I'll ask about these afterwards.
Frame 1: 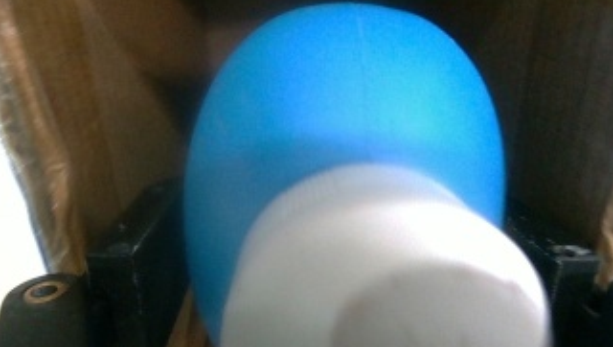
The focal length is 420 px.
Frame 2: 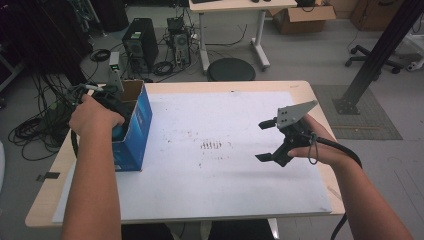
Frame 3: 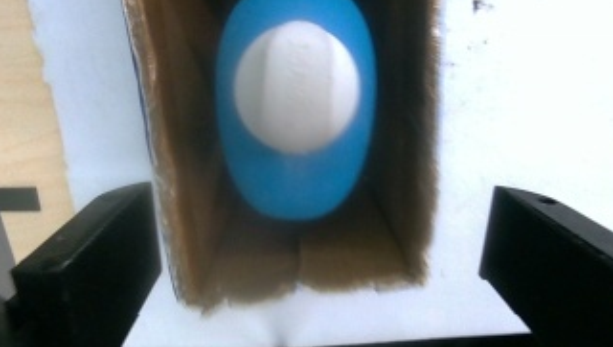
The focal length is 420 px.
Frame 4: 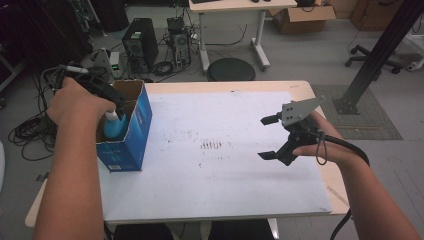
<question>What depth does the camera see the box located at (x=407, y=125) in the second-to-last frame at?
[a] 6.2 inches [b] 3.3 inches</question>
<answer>a</answer>
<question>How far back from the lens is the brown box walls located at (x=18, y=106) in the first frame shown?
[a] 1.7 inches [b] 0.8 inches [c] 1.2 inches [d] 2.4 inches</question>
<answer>d</answer>
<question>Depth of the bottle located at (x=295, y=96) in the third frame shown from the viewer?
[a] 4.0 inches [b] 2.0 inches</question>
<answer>a</answer>
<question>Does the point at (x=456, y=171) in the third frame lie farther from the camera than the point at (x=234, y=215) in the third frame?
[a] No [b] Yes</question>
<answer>b</answer>
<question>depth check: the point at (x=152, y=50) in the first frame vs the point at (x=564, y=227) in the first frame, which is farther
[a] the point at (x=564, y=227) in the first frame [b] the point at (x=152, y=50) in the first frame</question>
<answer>b</answer>
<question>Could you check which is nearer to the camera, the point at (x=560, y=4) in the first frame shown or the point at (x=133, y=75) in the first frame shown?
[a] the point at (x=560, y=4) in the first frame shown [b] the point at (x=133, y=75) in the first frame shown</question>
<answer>a</answer>
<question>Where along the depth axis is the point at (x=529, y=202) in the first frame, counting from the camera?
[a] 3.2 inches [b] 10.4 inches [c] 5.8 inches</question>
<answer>a</answer>
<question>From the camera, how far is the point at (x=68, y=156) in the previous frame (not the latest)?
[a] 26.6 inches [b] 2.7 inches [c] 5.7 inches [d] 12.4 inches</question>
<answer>d</answer>
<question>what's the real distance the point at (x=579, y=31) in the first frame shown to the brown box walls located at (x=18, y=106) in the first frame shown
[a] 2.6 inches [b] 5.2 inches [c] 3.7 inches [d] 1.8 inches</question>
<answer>c</answer>
